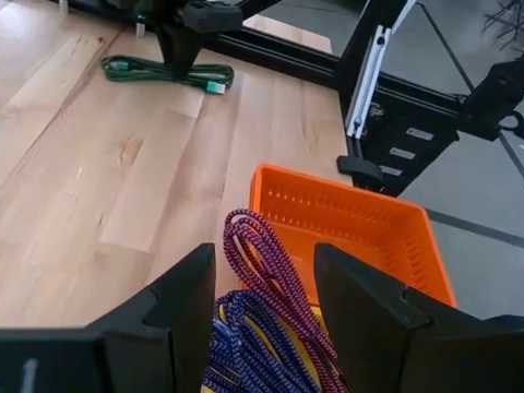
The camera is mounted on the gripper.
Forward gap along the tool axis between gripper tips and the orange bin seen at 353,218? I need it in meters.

Approx. 0.20 m.

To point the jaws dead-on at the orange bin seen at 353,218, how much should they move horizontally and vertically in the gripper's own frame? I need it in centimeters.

Right by 9 cm / down by 7 cm.

